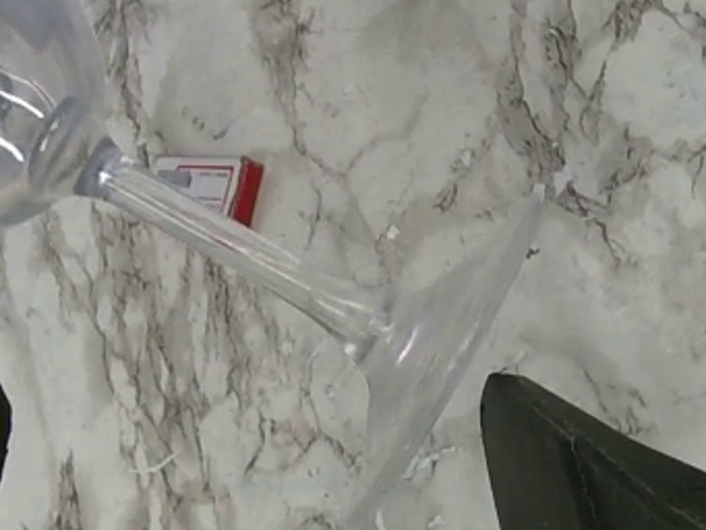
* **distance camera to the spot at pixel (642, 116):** 320 mm.
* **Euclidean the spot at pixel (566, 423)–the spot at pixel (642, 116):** 232 mm.
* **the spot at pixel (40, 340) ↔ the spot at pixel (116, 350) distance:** 75 mm.
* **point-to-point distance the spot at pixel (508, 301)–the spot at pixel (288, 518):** 138 mm.
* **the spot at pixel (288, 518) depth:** 362 mm.
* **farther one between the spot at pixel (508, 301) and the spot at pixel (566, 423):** The spot at pixel (508, 301).
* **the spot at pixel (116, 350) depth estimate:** 451 mm.
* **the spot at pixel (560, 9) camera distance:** 351 mm.
